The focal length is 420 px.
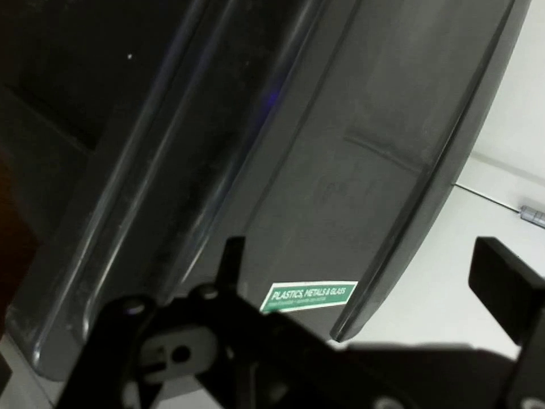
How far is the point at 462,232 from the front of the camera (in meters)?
0.683

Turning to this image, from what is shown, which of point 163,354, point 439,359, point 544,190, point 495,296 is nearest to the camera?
point 439,359

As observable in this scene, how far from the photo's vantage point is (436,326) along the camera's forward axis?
2.218 ft

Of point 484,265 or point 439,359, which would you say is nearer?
point 439,359

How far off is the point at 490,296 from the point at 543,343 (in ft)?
0.198

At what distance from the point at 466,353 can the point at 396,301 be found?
0.655 meters

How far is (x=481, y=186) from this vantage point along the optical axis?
681 millimetres

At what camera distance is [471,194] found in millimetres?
686

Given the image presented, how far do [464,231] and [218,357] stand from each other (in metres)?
0.654

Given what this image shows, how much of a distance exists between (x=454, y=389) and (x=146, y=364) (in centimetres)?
7.3

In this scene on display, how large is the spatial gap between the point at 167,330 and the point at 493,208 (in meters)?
0.676

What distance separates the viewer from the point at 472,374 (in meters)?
0.087

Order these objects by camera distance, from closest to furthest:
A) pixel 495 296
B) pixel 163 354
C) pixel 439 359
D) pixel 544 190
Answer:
pixel 439 359 → pixel 163 354 → pixel 495 296 → pixel 544 190

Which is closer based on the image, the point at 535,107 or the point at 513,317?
the point at 513,317

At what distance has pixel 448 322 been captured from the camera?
0.668 metres

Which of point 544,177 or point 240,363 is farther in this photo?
point 544,177

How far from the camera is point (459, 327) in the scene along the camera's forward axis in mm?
660

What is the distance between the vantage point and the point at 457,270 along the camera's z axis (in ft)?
2.215

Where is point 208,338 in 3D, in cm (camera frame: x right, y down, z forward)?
(-1.7, 3.6, 11.2)

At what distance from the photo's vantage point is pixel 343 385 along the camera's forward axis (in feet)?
0.242

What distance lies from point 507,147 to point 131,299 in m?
0.713

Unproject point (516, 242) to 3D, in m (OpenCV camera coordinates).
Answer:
(0.378, 0.059, 0.640)

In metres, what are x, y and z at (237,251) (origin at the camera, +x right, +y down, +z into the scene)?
(-0.012, 0.016, 0.141)
